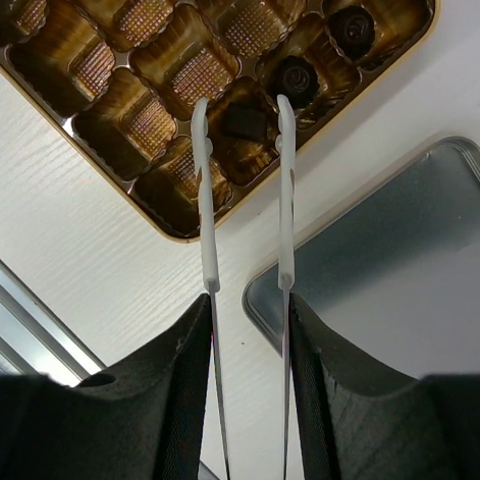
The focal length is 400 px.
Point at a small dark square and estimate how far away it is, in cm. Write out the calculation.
Pixel: (246, 122)
Opposite edges: (223, 117), (266, 127)
Apparent size = sqrt((266 - 223)^2 + (127 - 117)^2) = 44 px
Physical size ≈ 2.4 cm
Depth = focal length * physical size / apparent size = 400 * 2.4 / 44 = 21.8 cm
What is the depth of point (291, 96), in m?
0.22
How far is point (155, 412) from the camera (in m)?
0.06
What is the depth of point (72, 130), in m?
0.20
